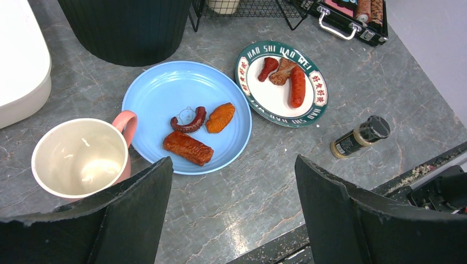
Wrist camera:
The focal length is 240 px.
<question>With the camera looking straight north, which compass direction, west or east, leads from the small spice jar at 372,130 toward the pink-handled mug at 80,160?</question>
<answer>West.</answer>
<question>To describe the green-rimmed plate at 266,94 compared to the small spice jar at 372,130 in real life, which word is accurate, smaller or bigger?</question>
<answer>Bigger.</answer>
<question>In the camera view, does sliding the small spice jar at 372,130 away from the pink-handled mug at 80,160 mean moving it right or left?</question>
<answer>Right.</answer>
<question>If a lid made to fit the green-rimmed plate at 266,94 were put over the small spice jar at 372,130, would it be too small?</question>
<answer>No.</answer>
